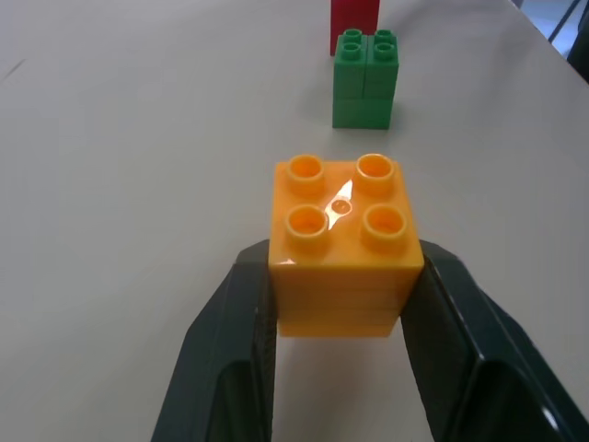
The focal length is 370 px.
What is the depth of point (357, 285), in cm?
7.9
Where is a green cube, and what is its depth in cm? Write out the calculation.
Pixel: (351, 51)
Edges: (334, 63), (365, 65)
Size in pixels = sqrt((365 - 334)^2 + (65 - 63)^2) = 31 px
Physical size ≈ 1.5 cm
Distance from the camera = focal length * physical size / size in pixels = 370 * 1.5 / 31 = 17.9 cm
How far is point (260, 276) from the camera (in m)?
0.072
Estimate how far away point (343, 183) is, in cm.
8.8
